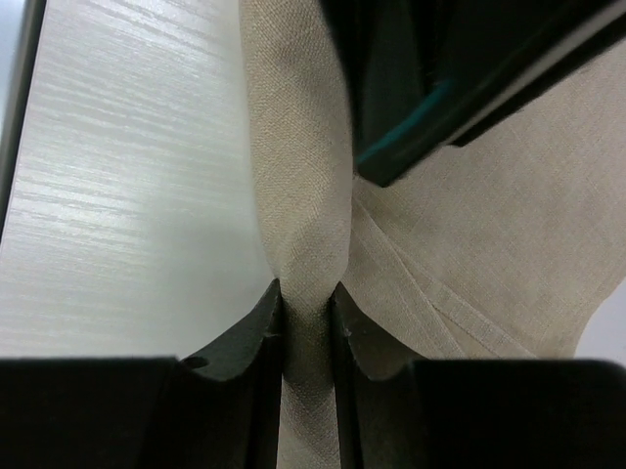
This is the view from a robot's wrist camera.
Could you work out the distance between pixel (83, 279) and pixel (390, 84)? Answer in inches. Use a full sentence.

The Euclidean distance from pixel (83, 279) to pixel (390, 84) measures 4.8in.

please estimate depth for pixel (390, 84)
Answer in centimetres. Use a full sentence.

Pixel (390, 84) is at a depth of 7.7cm.

